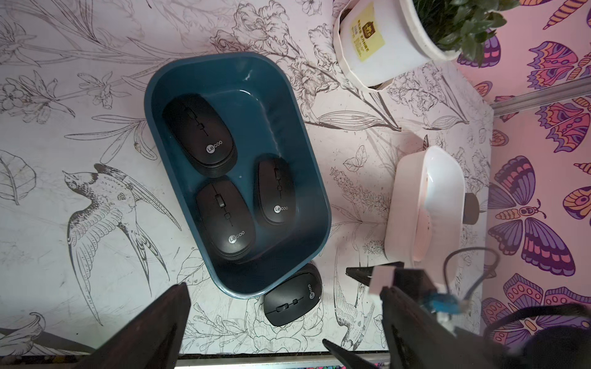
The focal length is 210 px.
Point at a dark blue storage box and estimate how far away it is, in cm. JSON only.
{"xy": [245, 86], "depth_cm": 29.1}
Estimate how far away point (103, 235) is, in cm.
21.9
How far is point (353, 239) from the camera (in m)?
0.38
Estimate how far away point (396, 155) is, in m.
0.46
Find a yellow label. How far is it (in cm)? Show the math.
Position in the image: (368, 41)
Edges: (352, 36), (377, 28)
Apparent span = sqrt((377 - 352)**2 + (36 - 28)**2) = 26 px
Real span ~ 4.2 cm
Depth = focal length * real span / apparent span = 210 * 4.2 / 26 = 33.9 cm
